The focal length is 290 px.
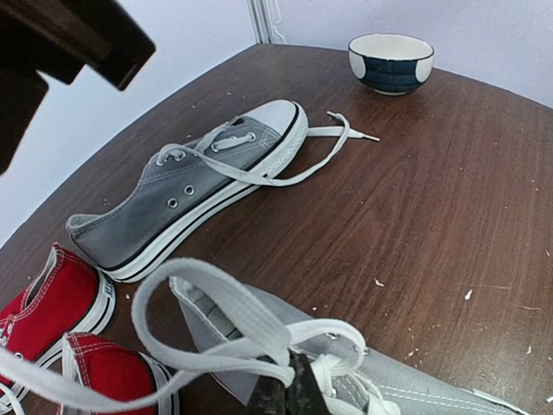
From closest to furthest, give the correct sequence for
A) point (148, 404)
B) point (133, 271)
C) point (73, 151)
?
point (148, 404), point (133, 271), point (73, 151)

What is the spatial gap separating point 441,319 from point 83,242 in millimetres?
268

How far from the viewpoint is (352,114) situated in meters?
0.332

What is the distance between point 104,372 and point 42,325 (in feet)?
0.300

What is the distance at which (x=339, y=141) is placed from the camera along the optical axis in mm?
290

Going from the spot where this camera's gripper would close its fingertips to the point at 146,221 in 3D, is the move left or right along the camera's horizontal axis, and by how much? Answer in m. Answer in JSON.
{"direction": "left", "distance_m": 0.110}

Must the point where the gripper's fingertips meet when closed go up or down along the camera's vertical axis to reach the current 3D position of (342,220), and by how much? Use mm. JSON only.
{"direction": "up", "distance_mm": 50}

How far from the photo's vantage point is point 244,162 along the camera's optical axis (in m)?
0.247

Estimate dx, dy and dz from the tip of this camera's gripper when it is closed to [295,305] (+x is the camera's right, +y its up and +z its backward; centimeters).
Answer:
(0.7, -1.0, -10.4)

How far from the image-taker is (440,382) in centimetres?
11.4

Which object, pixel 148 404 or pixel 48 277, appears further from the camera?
pixel 48 277

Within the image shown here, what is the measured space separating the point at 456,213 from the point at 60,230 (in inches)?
17.38

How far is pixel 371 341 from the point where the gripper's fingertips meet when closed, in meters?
0.100

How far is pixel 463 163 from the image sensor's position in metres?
0.253

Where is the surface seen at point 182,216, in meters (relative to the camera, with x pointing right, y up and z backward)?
(-0.086, 0.000, -0.235)

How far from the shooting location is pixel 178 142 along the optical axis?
0.359 metres

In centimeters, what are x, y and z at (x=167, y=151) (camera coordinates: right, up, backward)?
(-9.6, 5.3, -22.2)

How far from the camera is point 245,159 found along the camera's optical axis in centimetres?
24.8

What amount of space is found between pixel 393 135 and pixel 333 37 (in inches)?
14.91

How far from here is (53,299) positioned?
166mm

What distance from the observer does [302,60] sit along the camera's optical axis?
18.31 inches

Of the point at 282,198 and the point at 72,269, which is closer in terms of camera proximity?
the point at 72,269

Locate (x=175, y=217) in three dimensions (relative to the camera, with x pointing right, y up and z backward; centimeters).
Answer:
(-9.0, -0.1, -23.0)

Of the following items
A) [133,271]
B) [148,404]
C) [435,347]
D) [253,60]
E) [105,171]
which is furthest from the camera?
[253,60]

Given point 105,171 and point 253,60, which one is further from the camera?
point 253,60

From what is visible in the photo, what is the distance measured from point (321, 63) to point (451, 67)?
239mm

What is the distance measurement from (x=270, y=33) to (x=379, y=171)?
54.2 centimetres
